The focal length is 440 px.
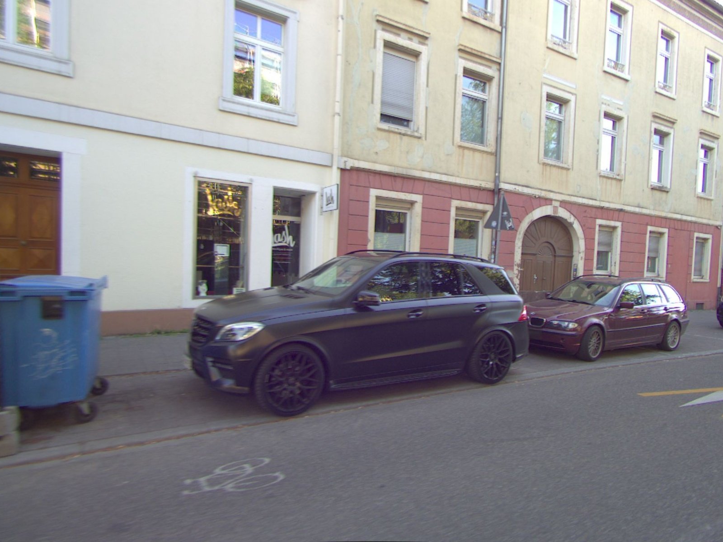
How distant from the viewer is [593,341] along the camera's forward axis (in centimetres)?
779

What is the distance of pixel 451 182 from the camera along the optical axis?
38.1 ft

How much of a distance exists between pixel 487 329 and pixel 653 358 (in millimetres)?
4319

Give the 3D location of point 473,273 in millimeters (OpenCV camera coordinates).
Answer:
(1544, 39, 6046)

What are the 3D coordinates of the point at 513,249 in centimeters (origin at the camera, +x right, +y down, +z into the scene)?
(437, -60, 1265)

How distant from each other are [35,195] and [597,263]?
15665 millimetres

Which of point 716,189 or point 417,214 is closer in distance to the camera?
point 417,214

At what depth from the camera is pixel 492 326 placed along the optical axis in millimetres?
6160

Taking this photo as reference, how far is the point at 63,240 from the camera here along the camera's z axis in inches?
293

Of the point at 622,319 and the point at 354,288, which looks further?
the point at 622,319

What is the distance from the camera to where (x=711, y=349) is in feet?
30.3

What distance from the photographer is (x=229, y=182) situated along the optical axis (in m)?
8.82

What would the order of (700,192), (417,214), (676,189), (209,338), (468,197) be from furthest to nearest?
(700,192) > (676,189) > (468,197) > (417,214) > (209,338)

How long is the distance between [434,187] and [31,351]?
9.22m

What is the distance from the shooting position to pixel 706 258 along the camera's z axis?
18168 mm

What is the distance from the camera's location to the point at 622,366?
7.19 m

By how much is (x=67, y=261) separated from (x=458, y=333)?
6.45m

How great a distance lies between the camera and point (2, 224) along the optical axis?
7549 mm

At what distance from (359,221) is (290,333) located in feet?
20.0

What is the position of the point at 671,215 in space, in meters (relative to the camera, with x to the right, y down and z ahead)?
(11.85, -2.05, 16.62)

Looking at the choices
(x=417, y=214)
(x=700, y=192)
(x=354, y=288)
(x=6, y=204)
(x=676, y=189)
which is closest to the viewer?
(x=354, y=288)

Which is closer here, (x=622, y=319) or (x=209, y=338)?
(x=209, y=338)

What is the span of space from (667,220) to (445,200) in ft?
35.1
